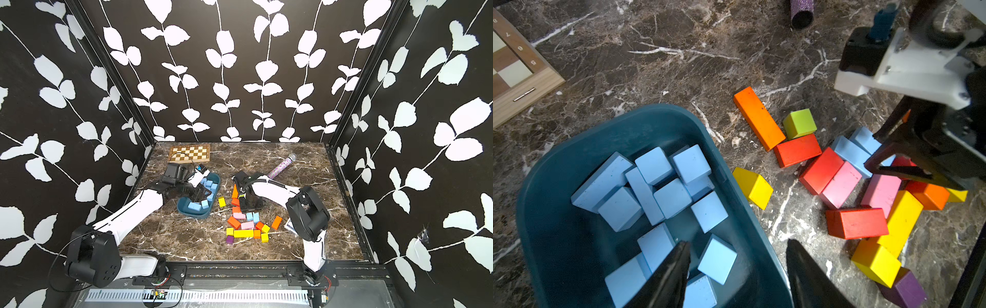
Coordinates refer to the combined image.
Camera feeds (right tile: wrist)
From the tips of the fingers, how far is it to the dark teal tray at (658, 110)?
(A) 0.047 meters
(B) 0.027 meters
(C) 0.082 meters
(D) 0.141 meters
(D) 0.141 meters
